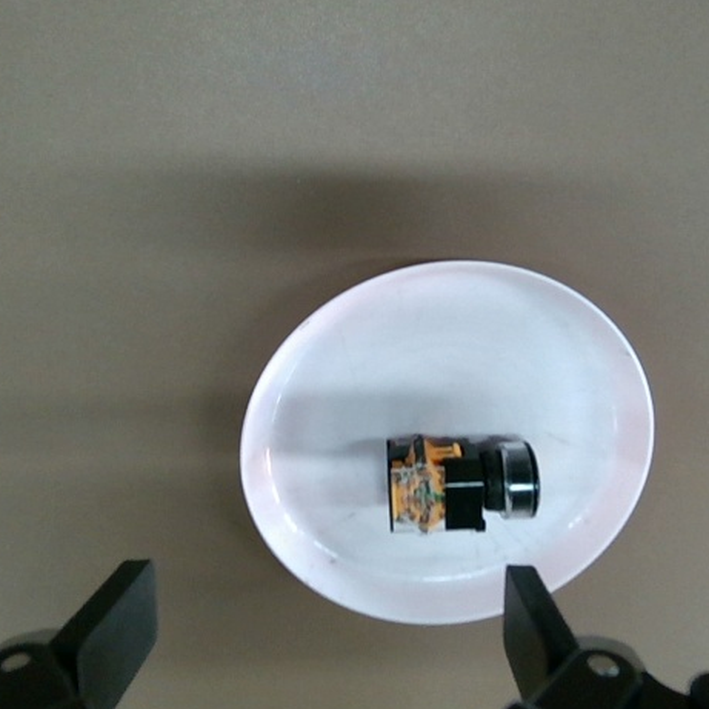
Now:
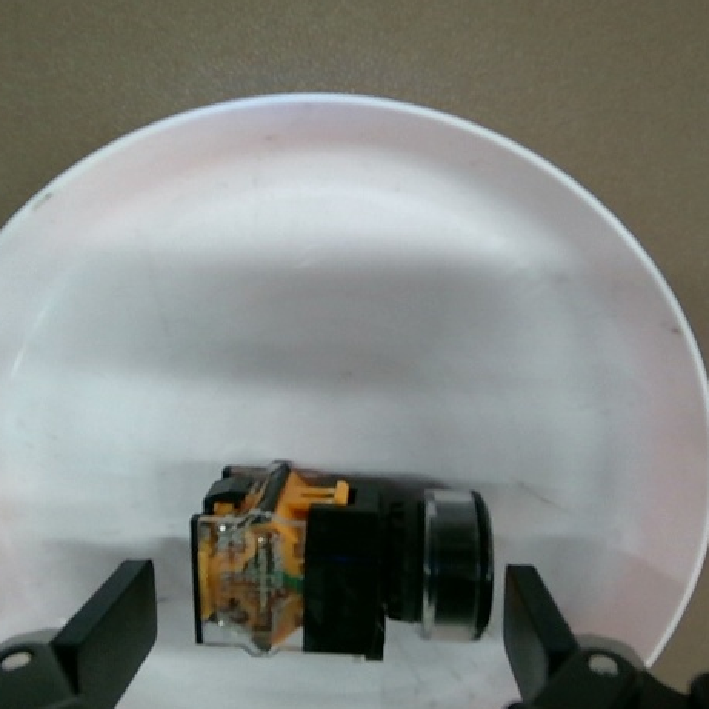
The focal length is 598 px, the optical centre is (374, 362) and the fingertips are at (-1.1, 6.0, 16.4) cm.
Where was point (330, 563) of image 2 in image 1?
[457, 488]
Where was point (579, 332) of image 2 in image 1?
[577, 352]
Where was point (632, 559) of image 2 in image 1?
[611, 468]
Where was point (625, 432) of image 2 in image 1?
[604, 402]
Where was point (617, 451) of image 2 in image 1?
[601, 411]
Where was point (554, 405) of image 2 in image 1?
[565, 390]
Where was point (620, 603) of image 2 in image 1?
[606, 491]
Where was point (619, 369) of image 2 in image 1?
[599, 370]
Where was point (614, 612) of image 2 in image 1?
[603, 496]
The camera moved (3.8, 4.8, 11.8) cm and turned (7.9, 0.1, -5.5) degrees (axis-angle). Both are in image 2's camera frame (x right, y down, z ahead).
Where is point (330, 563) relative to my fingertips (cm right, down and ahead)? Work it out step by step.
In image 1: (457, 488)
Lens distortion: small
With the camera's turn undone = (457, 488) rotated by (-7.9, -0.1, 5.5) degrees = (442, 585)
Disparity in x = 442 − 330 = 112 px
Pixels from centre = 442 − 374 = 68 px
Depth = (focal length × move right − pixels from centre × move ahead) ÷ disparity = (598 × 3.8 − 68 × 11.8) ÷ 112 = (2272.4 − 802.4) ÷ 112 = 1470 ÷ 112 = 13.1 cm
Right of the camera = (x − centre x) × depth ÷ focal length = (330 − 374) × 13.1 ÷ 598 = -1.0 cm
Down from the camera = (y − centre y) × depth ÷ focal length = (563 − 362) × 13.1 ÷ 598 = 4.4 cm
From the fingertips = (right, down, depth) − fingertips = (-1.0, 4.4, 13.1) − (-1.1, 6.0, 16.4) = (0.1, -1.6, -3.3) cm
If I closed now, would that point be between the fingertips? no
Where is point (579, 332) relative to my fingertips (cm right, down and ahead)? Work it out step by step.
In image 1: (577, 352)
Lens distortion: small
With the camera's turn undone = (577, 352) rotated by (-7.9, -0.1, 5.5) degrees = (574, 454)
Disparity in y = 454 − 332 = 122 px
Pixels from centre = 454 − 362 = 92 px
Depth = (focal length × move down − pixels from centre × move ahead) ÷ disparity = (598 × 4.8 − 92 × 11.8) ÷ 122 = (2870.4 − 1085.6) ÷ 122 = 1784.8 ÷ 122 = 14.6 cm
Right of the camera = (x − centre x) × depth ÷ focal length = (579 − 374) × 14.6 ÷ 598 = 5.0 cm
Down from the camera = (y − centre y) × depth ÷ focal length = (332 − 362) × 14.6 ÷ 598 = -0.7 cm
From the fingertips = (right, down, depth) − fingertips = (5.0, -0.7, 14.6) − (-1.1, 6.0, 16.4) = (6.1, -6.7, -1.8) cm
If I closed now, would that point be between the fingertips? no
